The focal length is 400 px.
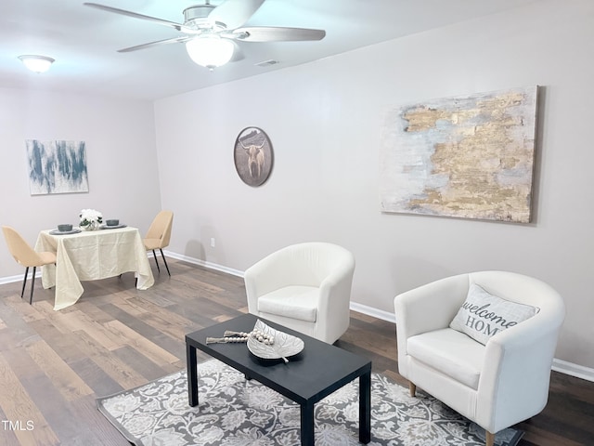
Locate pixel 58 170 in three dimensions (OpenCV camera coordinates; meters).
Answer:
(-3.12, -0.68, 5.29)

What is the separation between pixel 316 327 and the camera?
9.25 ft

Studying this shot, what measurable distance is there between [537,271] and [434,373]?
3.82 ft

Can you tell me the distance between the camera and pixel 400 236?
11.3 feet

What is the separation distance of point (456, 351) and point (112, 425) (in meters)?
1.87

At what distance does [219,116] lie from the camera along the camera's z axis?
5.09m

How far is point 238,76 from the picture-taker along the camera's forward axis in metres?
4.56

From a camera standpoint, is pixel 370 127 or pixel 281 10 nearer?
pixel 281 10

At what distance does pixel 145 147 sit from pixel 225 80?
6.77 feet

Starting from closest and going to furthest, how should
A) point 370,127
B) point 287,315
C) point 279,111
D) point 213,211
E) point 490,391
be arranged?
point 490,391
point 287,315
point 370,127
point 279,111
point 213,211

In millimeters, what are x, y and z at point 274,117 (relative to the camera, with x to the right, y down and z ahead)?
(-248, -1148, 4410)

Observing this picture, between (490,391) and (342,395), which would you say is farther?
(342,395)

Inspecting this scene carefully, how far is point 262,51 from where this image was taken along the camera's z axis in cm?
353

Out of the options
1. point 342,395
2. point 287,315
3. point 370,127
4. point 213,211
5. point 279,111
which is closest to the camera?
point 342,395

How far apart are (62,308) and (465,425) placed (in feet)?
12.3

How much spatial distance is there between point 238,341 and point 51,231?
11.1 feet

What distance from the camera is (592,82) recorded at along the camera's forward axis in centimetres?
241

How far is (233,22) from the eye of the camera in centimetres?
218

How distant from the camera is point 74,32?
288cm

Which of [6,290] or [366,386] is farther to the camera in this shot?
[6,290]

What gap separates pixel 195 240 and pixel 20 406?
3.58 meters

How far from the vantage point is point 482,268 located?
9.84 feet

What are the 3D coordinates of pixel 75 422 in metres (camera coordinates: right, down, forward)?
(-1.21, 1.09, 2.21)
